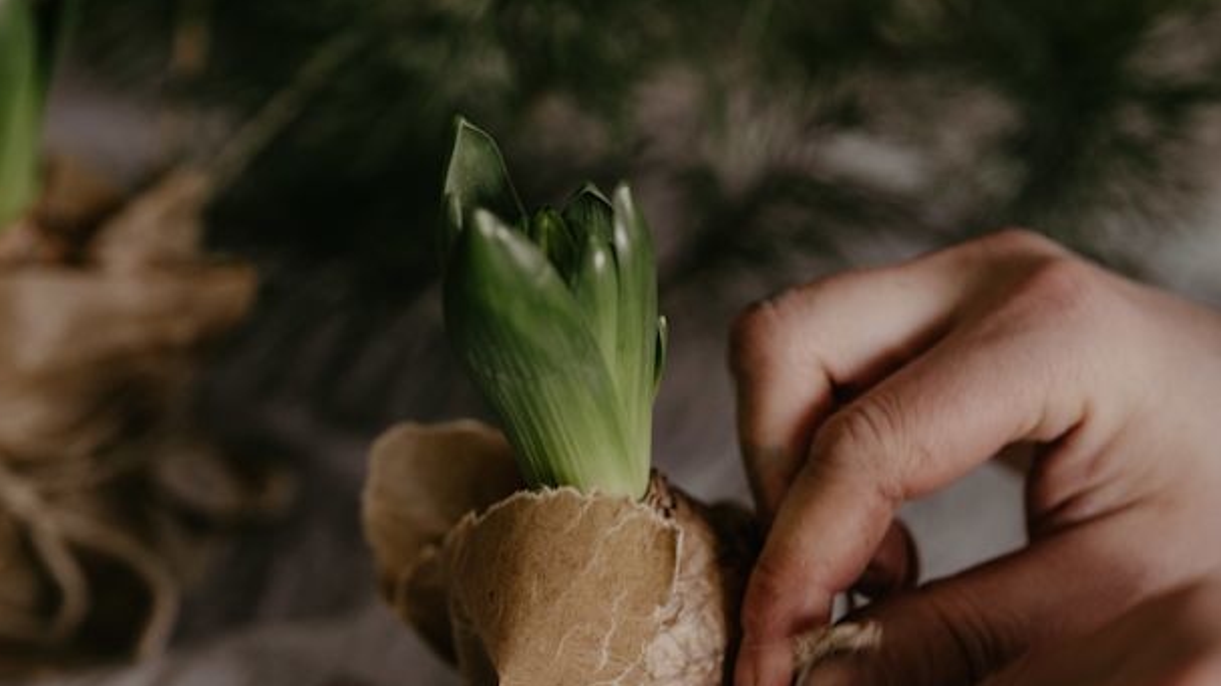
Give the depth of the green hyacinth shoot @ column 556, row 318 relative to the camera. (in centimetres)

38.6

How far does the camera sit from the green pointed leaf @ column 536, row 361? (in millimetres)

389

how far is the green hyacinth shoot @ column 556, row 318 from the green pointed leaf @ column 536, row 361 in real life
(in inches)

0.3

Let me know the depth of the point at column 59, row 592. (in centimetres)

56.6

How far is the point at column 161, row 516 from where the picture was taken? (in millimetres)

586

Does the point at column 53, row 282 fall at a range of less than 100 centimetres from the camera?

Yes.

